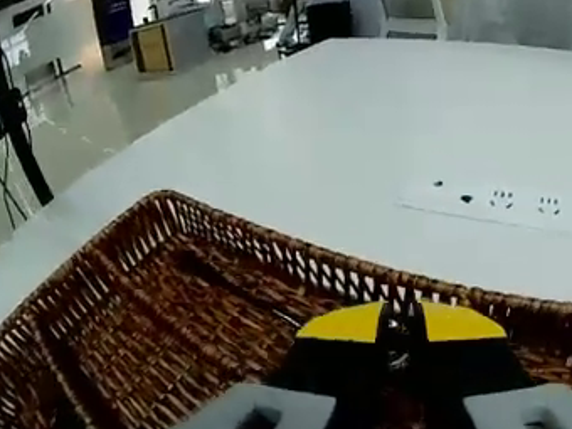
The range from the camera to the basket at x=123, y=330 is 241mm.
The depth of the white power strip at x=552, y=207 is 230mm.
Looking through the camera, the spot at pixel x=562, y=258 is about 192mm away.
